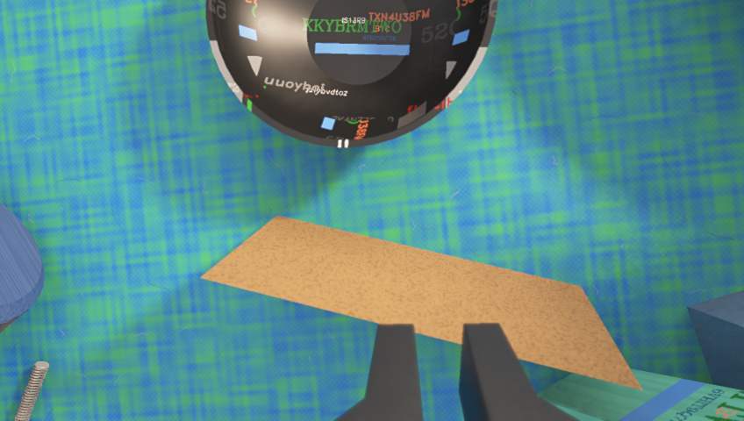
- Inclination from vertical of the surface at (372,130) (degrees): 35
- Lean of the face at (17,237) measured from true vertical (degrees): 0
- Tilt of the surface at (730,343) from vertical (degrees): 0
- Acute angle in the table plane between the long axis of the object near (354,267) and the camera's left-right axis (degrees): 13
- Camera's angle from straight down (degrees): 6
